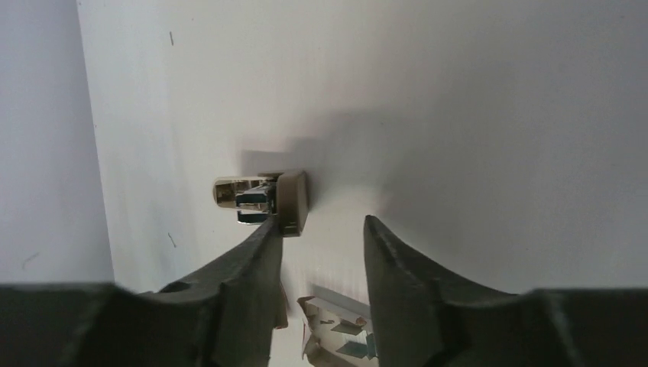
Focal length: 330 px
1. What distance separates the spot at (254, 290) from the camera in centimetres?
8.0
2. What distance separates the spot at (537, 190) from the camera in centimetres?
10.6
3. What distance separates the spot at (31, 77) from the camera in centimetres?
57.1
4. What distance separates the spot at (525, 54) from the camera in centimetres?
10.4
5. What distance separates the spot at (358, 190) from the camera in centimetres?
16.1
6. What distance separates the spot at (260, 346) from the camera in centimetres?
9.0
